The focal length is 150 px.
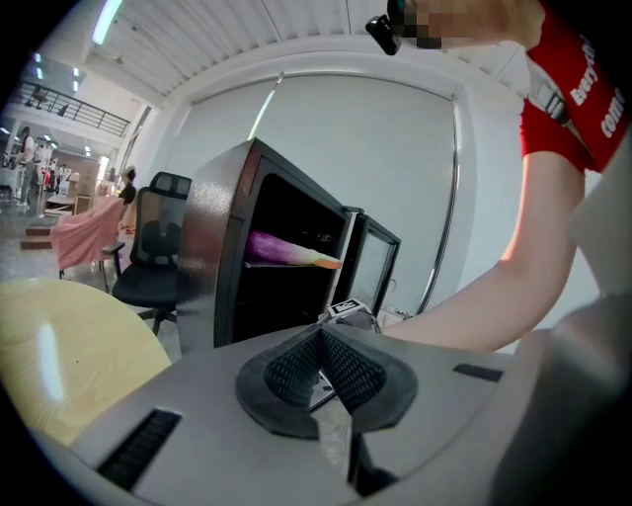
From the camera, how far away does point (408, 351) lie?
0.208 ft

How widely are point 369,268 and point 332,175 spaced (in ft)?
2.411

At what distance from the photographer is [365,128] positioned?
926 millimetres

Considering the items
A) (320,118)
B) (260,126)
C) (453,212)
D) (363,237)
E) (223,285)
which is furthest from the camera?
(260,126)

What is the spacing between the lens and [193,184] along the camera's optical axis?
12.62 inches

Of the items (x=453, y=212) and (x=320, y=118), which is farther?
(x=320, y=118)

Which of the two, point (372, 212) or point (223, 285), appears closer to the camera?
point (223, 285)

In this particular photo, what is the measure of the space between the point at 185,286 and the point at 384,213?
1.062m

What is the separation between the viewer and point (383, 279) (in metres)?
0.706

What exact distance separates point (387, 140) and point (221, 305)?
1316 millimetres

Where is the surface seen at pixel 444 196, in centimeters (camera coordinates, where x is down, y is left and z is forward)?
(-38.9, -90.0, 84.2)

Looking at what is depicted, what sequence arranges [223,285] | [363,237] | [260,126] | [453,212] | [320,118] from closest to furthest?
1. [223,285]
2. [363,237]
3. [453,212]
4. [320,118]
5. [260,126]

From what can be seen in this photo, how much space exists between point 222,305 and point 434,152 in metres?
1.447

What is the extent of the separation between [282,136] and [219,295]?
135.9 cm

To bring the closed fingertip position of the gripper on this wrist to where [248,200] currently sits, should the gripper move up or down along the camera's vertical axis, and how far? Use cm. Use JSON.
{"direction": "up", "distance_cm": 12.3}

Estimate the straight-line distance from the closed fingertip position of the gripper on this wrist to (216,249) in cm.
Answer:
17.7

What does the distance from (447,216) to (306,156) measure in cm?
112.6

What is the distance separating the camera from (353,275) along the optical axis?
46.4cm

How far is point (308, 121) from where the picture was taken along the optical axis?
101.4 centimetres

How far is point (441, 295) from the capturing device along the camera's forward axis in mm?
879

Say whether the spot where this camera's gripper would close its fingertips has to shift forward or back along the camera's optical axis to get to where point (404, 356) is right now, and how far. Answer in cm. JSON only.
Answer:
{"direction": "back", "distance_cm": 5.0}

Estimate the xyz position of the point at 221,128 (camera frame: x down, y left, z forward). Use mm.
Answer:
(-1361, 1075, 1216)

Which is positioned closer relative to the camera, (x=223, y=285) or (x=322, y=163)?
(x=223, y=285)

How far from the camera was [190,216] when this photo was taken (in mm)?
288

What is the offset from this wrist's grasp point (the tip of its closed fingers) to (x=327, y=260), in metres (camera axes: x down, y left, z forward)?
(-0.032, -0.013, 0.225)

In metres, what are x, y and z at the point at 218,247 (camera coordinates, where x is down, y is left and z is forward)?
(-0.004, 0.136, 0.182)

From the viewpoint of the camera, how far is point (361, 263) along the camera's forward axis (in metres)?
0.556
